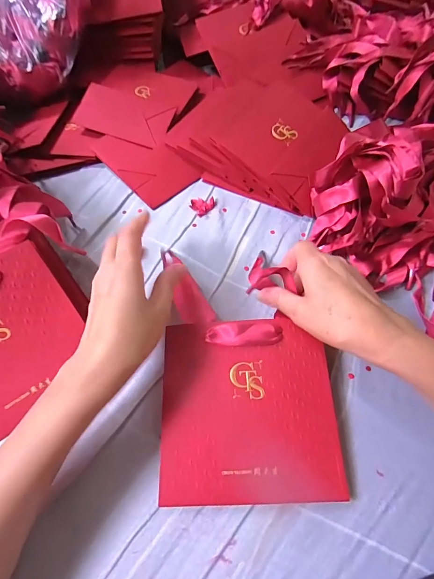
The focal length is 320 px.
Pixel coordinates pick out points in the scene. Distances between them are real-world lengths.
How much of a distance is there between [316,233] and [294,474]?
23.0 cm

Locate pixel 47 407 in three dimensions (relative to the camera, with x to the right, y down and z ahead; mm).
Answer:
(-112, 78, 210)

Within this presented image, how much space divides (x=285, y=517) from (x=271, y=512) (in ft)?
0.035

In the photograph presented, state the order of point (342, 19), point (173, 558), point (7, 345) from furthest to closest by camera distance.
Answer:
point (342, 19) > point (7, 345) > point (173, 558)

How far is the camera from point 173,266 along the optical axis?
28.3 cm

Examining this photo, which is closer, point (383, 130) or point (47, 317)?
point (47, 317)

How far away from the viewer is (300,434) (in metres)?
0.248

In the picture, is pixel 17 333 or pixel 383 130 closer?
pixel 17 333

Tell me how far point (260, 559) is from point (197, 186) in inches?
14.83

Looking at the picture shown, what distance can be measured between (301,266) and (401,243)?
5.41 inches

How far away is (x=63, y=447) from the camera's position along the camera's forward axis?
211 millimetres

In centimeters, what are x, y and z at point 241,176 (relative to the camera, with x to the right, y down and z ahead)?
(3.0, -13.9, 39.2)

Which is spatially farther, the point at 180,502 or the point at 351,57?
the point at 351,57

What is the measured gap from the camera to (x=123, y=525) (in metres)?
0.242

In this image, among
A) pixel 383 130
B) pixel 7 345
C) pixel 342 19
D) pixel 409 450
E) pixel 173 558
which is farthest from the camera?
pixel 342 19

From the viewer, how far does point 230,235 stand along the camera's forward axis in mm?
373

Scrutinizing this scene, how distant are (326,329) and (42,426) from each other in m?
0.204

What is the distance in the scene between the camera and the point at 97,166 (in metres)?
0.447

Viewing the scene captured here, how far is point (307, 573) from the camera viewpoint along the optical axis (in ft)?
0.728

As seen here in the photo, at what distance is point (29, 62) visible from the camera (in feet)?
1.428

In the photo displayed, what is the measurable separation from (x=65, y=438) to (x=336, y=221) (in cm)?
30.5

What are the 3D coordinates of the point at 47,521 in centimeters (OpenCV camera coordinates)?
(-13.0, 17.7, 24.4)

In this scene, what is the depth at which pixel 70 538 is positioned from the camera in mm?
241
